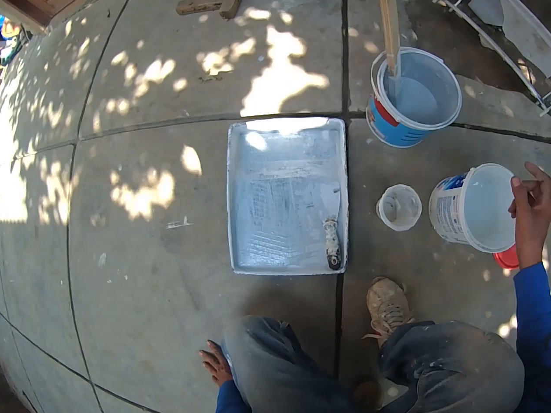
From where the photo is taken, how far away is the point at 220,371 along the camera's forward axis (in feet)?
1.965

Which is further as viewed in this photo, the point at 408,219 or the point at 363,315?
the point at 363,315

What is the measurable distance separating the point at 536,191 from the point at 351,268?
18.38 inches

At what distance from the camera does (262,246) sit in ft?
2.087

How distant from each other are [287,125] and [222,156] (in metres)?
0.186

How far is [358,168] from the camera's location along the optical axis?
64.5cm

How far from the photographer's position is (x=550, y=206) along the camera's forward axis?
0.797 feet

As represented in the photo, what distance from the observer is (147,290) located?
0.714m

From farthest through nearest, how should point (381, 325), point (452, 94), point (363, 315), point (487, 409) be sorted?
point (363, 315)
point (381, 325)
point (452, 94)
point (487, 409)

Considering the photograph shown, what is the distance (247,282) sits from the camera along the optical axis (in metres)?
0.661

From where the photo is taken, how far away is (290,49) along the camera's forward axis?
0.680 m

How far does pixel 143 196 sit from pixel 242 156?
0.333 meters

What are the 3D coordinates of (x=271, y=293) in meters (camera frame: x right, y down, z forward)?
(-0.014, 0.216, 0.655)

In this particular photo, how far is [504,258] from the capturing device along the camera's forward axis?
21.04 inches

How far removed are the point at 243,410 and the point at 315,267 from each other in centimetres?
36.7

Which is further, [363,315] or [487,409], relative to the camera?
[363,315]

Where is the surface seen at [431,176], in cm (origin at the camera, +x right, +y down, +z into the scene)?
(38.9, -8.1, 59.8)

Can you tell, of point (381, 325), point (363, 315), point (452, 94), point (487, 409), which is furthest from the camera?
point (363, 315)

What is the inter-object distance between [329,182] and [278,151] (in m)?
0.151

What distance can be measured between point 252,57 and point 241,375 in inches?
31.46

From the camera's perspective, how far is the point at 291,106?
0.677m

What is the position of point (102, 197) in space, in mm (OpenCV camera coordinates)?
(-587, -37, 772)

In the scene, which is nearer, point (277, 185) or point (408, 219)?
point (408, 219)
